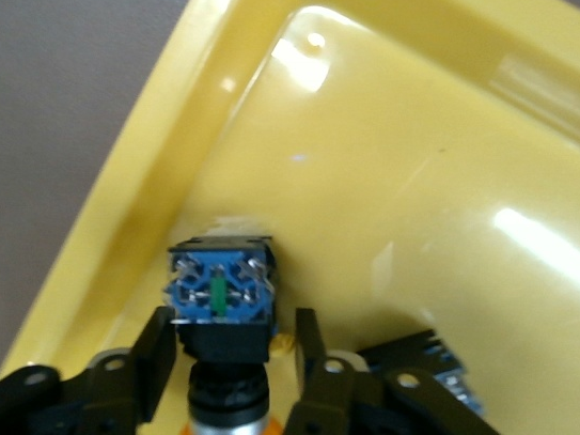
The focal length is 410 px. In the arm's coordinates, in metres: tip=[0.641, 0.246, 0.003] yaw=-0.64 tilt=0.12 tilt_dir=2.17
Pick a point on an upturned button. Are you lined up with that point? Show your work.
Upturned button: pixel (221, 296)
Spot straight below the gripper: (237, 330)
Gap right in the picture ≈ 0.001 m
Gap up in the picture ≈ 0.024 m
Picture right, in the arm's axes = (cos(yaw), sin(yaw)) = (cos(-0.64), sin(-0.64)) = (0.802, -0.597)
Picture up, in the arm's axes = (-sin(yaw), cos(yaw)) = (0.597, 0.802)
Move = gap right × picture right + gap up × picture up = 0.001 × (0.802, -0.597) + 0.024 × (0.597, 0.802) = (0.015, 0.019) m
Goal = tip + move = (0.641, 0.246) + (0.015, 0.019) = (0.656, 0.265) m
Length of the move = √(0.015² + 0.019²) = 0.024 m
Lined up (within 0.02 m)? 0.024 ≥ 0.02, so no
